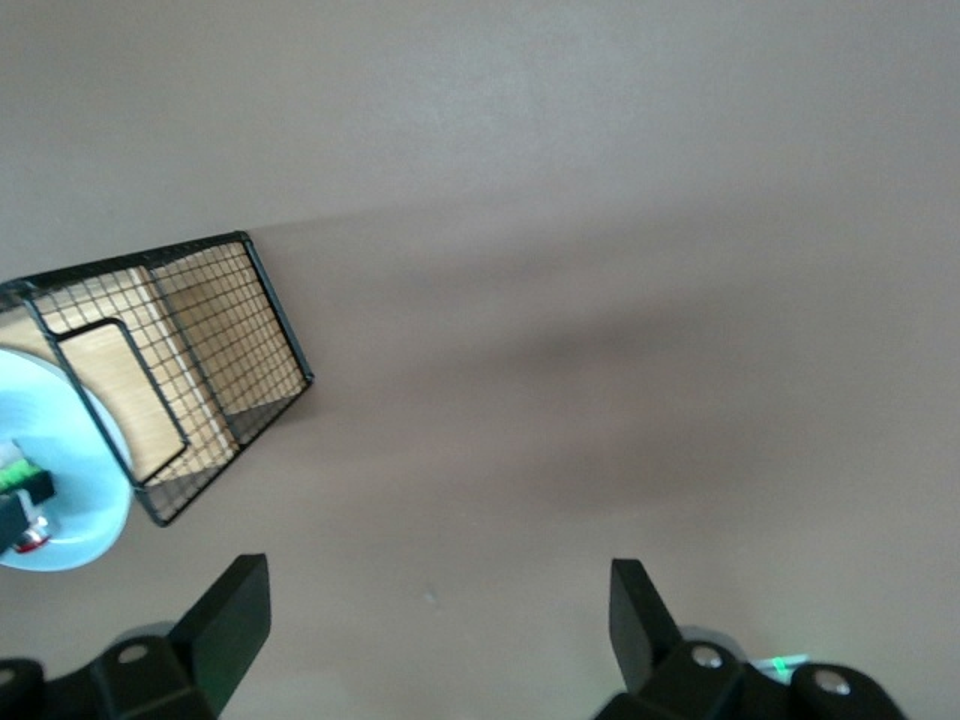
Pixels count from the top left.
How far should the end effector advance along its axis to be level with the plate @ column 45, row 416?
Something like 0.263 metres.
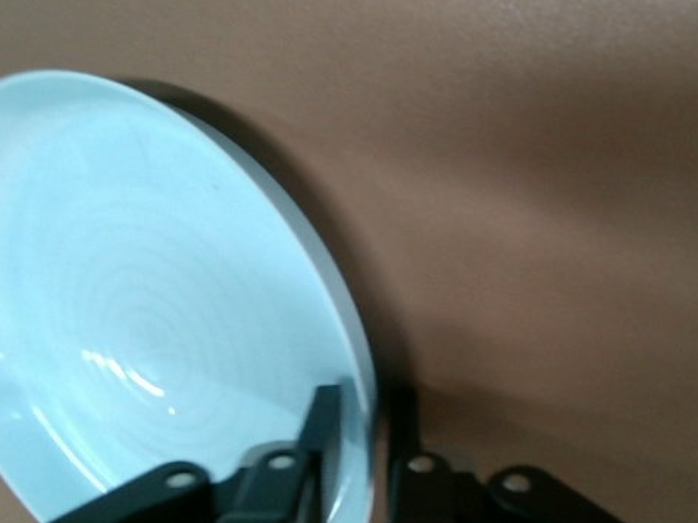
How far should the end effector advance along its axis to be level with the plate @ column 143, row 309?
Something like 0.019 metres.
